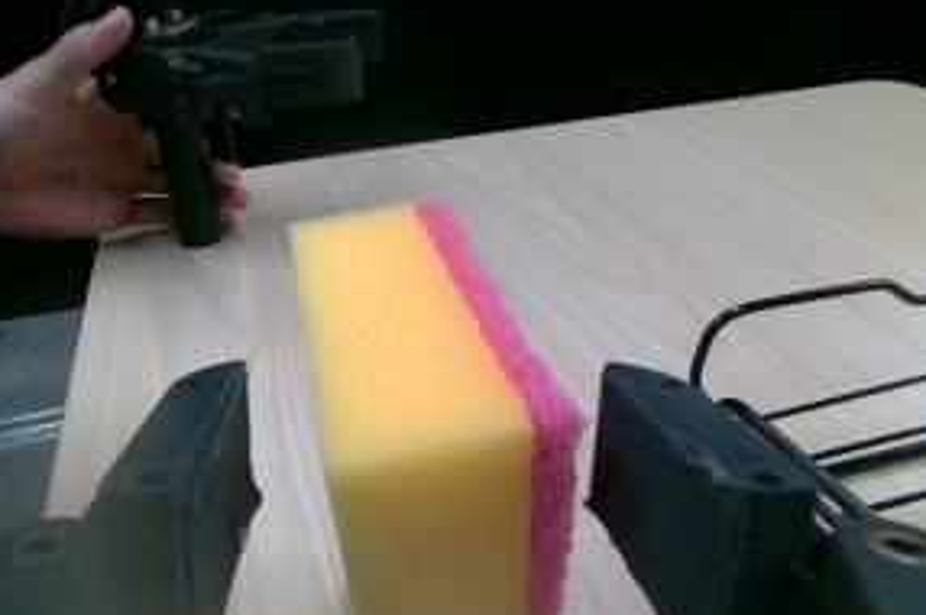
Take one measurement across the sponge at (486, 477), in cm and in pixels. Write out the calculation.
Actual size: about 3.0 cm
Opposite edges: (332, 502), (575, 464)
Apparent size = sqrt((575 - 332)^2 + (502 - 464)^2) = 246 px
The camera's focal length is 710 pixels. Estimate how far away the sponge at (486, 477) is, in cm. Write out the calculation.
Distance = focal length * actual size / apparent size = 710 * 3.0 / 246 = 8.7 cm
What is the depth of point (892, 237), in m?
0.34
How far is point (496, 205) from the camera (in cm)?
40.1
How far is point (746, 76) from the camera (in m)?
0.95
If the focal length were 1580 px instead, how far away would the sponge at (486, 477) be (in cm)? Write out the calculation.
Distance = focal length * actual size / apparent size = 1580 * 3.0 / 246 = 19.3 cm
